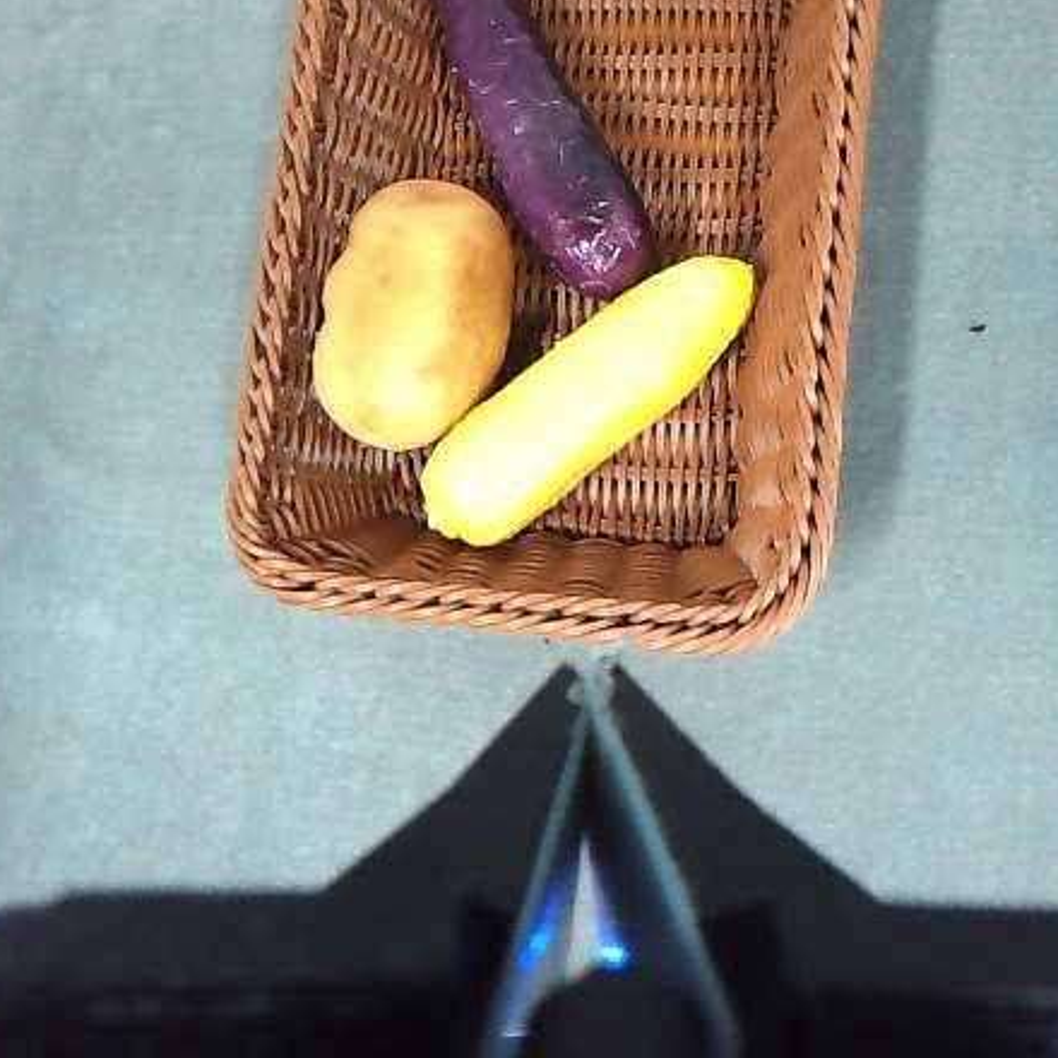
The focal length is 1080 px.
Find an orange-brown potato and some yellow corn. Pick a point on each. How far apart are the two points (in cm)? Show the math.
Orange-brown potato: at (421, 282), depth ≈ 33.9 cm
Yellow corn: at (640, 354), depth ≈ 34.7 cm
Difference in the image plane ≈ 7.2 cm
Depth difference = 34.7 − 33.9 = 0.8 cm
Distance = √(difference in the image plane² + depth difference²) = √(7.2² + 0.8²) = 7.2 cm
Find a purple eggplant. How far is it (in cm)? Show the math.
Position in the image: (571, 193)
Edge pixels: (478, 124), (559, 76)
Size in the image = √((559 − 478)² + (124 − 76)²) = 94 px
Real size ≈ 3.2 cm
Distance = focal length × real size ÷ size in the image = 1080 × 3.2 ÷ 94 = 36.8 cm
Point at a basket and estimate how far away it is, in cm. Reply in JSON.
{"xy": [715, 30], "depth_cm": 40.3}
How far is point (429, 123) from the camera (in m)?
0.411
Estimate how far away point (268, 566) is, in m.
0.341
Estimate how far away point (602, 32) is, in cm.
40.8
